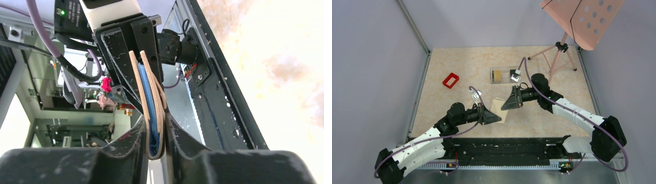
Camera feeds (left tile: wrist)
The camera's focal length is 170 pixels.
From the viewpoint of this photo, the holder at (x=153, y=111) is twelve centimetres away.
